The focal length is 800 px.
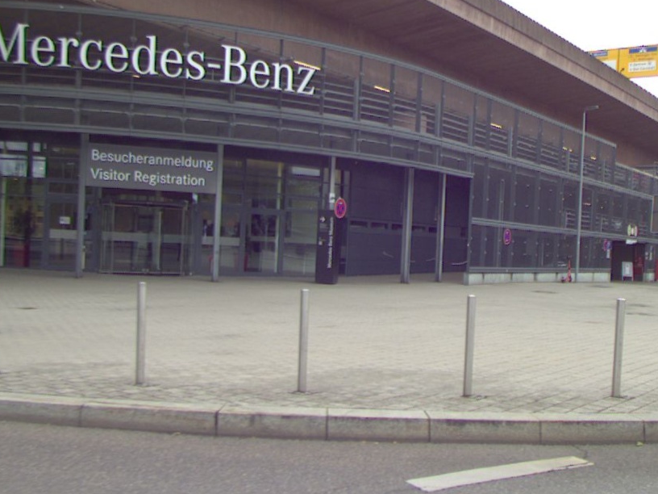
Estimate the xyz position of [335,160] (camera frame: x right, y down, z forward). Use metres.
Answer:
(0.30, -3.10, 29.86)

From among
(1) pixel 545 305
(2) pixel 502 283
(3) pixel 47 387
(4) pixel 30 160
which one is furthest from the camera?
(2) pixel 502 283

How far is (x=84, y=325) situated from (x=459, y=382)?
6.82 meters

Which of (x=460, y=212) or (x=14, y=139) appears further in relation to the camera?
(x=460, y=212)

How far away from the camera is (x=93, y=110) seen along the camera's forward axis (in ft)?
73.4

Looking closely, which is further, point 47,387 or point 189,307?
point 189,307

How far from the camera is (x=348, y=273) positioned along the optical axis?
100 feet

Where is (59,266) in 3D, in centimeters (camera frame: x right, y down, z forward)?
(-860, 61, 2598)

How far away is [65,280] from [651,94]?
4150cm

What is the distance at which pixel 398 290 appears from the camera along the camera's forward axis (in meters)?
23.4

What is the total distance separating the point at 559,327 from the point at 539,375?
6.12 metres

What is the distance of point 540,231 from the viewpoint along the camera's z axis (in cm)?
3512

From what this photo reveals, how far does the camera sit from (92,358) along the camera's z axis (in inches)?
344

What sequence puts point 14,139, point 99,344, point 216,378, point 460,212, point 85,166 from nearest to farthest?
1. point 216,378
2. point 99,344
3. point 85,166
4. point 14,139
5. point 460,212

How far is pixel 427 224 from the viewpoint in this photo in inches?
1391

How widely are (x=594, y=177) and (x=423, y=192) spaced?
431 inches

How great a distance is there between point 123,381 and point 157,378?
13.4 inches

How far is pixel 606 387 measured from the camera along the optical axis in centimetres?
771

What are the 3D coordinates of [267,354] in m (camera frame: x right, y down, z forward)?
(-0.72, 1.23, 9.48)

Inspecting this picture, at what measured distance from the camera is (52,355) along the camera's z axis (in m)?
8.87

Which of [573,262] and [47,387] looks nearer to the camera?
[47,387]

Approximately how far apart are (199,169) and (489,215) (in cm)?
1234

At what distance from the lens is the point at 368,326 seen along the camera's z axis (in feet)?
43.8
